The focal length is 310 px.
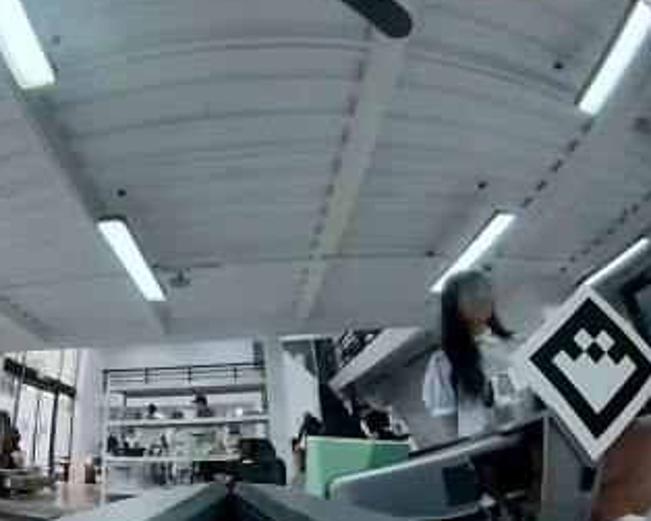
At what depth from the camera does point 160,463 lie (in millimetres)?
2727

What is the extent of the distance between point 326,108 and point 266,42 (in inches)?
22.84

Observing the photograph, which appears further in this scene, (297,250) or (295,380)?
(295,380)

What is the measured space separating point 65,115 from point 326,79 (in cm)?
160.9

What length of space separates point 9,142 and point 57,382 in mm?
4403

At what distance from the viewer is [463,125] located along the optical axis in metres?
2.401

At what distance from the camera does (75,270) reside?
2.610 m

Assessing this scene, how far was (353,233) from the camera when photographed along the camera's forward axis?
127.36 inches

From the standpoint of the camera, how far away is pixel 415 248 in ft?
11.992

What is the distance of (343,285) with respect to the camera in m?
4.050

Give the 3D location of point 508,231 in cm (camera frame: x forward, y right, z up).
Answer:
(355.6, 204.9, 37.7)

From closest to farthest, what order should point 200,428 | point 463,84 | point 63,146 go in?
1. point 63,146
2. point 463,84
3. point 200,428

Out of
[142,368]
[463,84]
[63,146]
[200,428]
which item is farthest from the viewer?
[142,368]

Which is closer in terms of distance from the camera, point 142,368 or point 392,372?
point 142,368

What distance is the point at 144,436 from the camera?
2850 mm

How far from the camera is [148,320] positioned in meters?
3.803

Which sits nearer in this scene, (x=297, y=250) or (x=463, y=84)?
(x=463, y=84)

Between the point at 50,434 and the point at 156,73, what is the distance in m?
6.022

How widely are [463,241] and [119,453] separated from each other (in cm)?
469.0

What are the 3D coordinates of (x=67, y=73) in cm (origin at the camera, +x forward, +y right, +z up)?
(131.7, -132.6, 116.6)

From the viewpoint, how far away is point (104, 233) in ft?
6.167

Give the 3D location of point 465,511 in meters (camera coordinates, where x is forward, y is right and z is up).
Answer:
(0.137, 0.085, -0.126)

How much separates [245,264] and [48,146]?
6.890 feet
